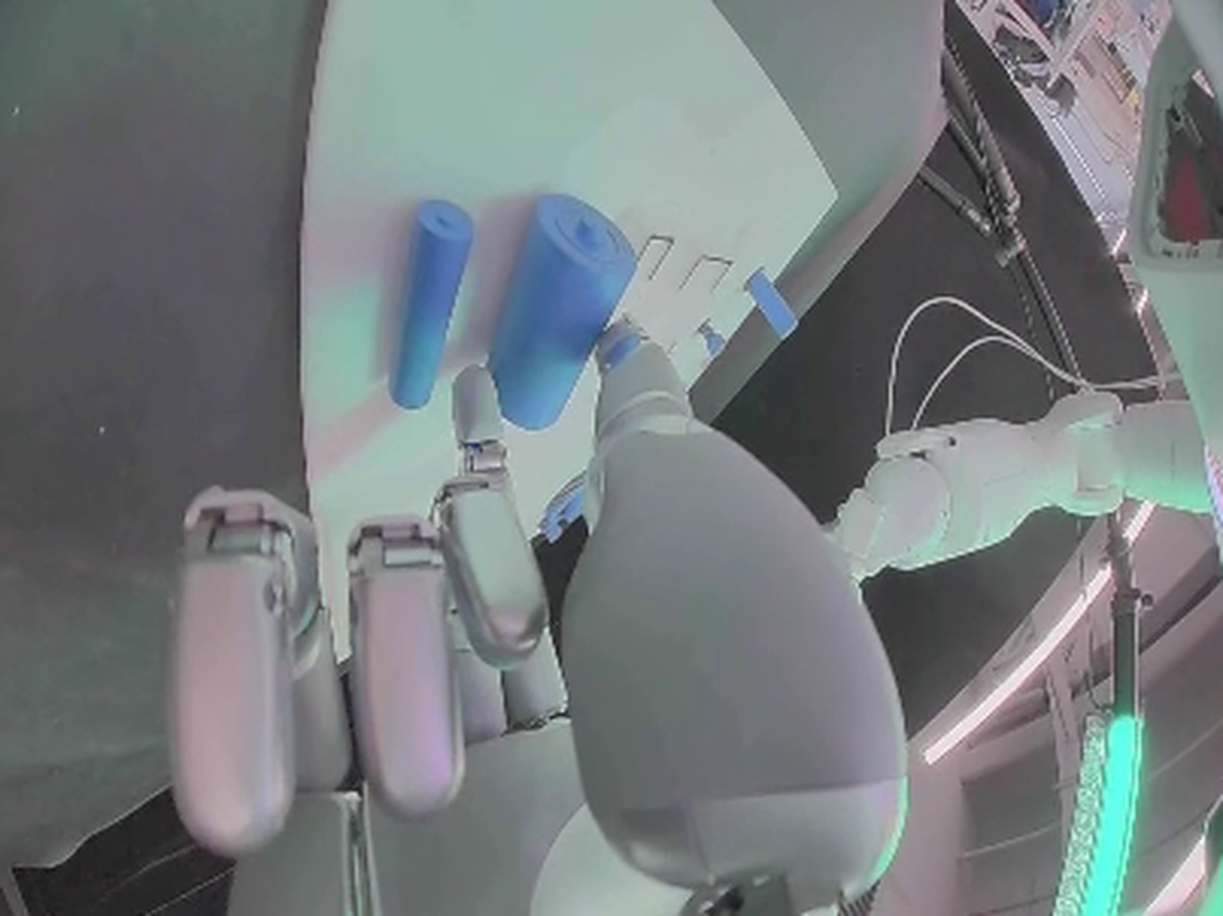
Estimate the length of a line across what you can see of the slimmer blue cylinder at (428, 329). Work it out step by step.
Actual span ~ 4.9 cm
Endpoints: (418, 407), (446, 205)
Apparent span = sqrt((446 - 418)**2 + (407 - 205)**2) = 204 px
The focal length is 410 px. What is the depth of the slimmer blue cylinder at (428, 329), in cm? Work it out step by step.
Distance = focal length * actual span / apparent span = 410 * 4.9 / 204 = 9.8 cm
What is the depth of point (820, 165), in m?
0.206
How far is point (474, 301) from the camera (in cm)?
12.3
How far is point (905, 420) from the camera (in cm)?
57.8
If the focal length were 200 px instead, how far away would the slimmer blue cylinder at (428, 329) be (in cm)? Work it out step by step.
Distance = focal length * actual span / apparent span = 200 * 4.9 / 204 = 4.8 cm
